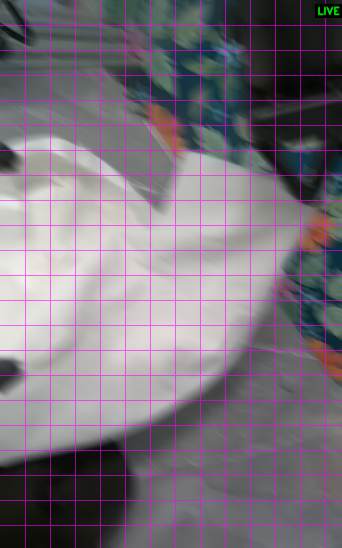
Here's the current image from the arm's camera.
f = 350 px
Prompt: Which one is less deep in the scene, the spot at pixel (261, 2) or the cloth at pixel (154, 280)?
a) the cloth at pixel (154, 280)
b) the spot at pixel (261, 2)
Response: b

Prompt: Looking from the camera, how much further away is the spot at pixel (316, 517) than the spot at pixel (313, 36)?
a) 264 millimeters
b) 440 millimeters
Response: a

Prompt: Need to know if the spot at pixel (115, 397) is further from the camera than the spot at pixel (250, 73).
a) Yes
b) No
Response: a

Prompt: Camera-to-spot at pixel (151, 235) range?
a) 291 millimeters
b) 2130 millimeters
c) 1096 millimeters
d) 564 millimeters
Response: a

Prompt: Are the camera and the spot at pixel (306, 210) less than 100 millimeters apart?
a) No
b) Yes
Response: a

